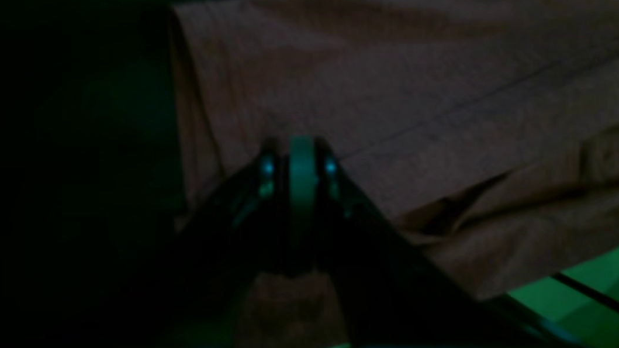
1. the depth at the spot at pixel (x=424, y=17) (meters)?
Looking through the camera, the spot at pixel (x=424, y=17) is about 0.184 m away.
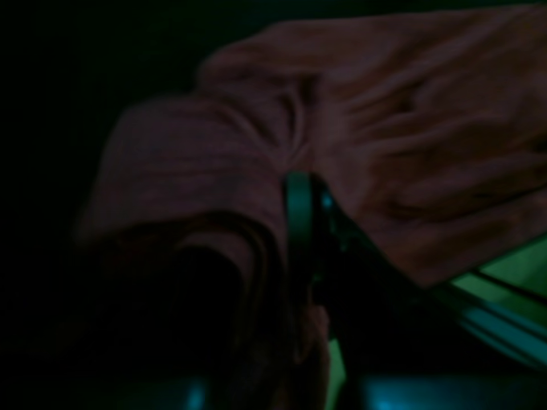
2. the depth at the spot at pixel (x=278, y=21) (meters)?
Looking through the camera, the spot at pixel (x=278, y=21) is about 0.169 m away.
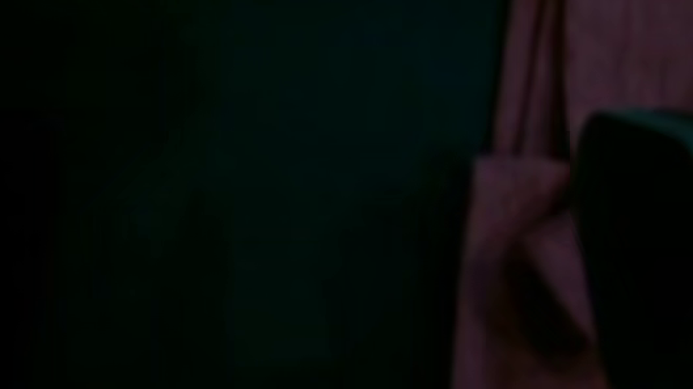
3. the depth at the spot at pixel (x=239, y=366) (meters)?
Looking through the camera, the spot at pixel (x=239, y=366) is about 0.183 m away.
